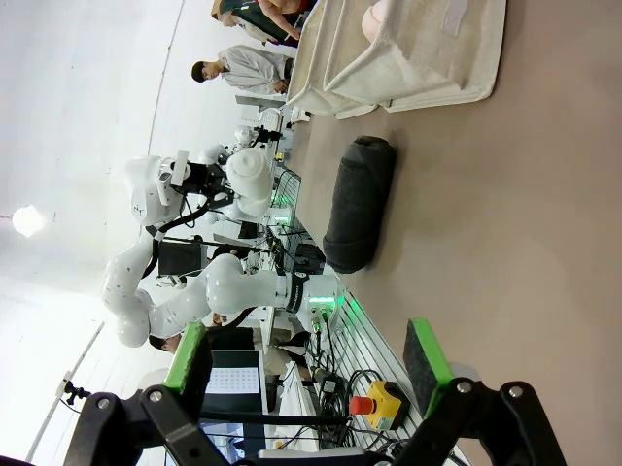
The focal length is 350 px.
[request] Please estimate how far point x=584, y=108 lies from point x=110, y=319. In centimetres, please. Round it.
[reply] 426 centimetres
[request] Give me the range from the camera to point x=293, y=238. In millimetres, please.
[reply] 2091 millimetres
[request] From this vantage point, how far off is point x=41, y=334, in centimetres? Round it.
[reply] 281 centimetres
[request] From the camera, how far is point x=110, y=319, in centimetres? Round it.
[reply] 349 centimetres
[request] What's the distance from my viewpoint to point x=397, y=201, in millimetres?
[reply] 495 millimetres
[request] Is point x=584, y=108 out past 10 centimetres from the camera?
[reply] yes
